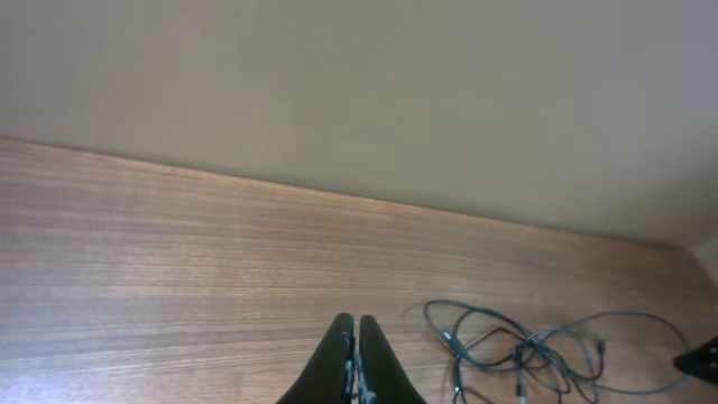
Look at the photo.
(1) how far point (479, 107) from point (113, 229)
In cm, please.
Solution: Roughly 50.4 centimeters in a straight line.
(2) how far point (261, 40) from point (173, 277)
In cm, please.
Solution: Roughly 29.6 centimeters in a straight line.
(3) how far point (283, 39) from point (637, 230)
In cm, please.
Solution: Roughly 90.1 centimeters in a straight line.
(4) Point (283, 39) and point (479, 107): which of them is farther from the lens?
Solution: Point (479, 107) is further away.
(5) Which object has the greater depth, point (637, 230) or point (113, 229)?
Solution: I'd go with point (637, 230).
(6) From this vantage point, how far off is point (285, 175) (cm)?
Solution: I'd say 58.3 centimeters.
